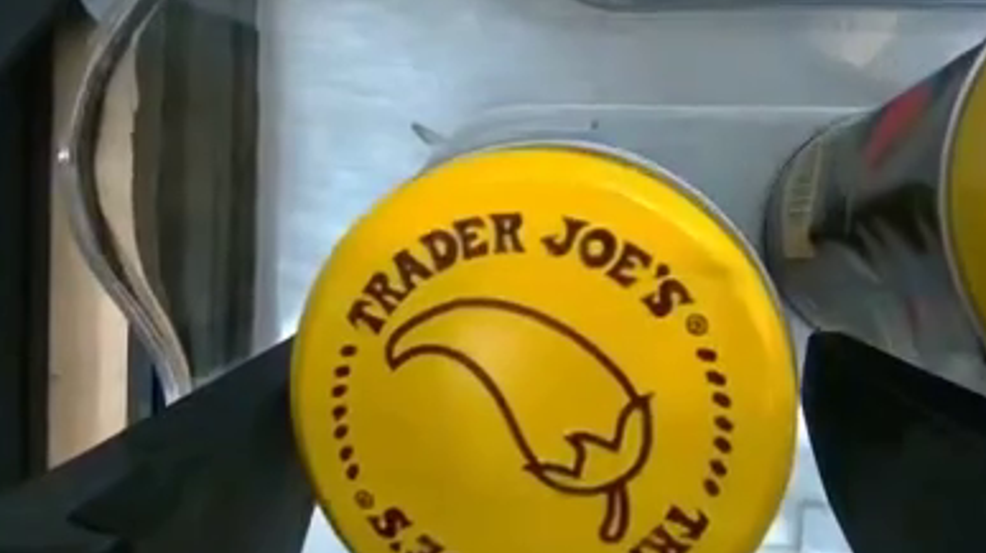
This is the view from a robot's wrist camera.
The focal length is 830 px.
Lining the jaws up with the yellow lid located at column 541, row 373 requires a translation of 1cm left and 2cm up.
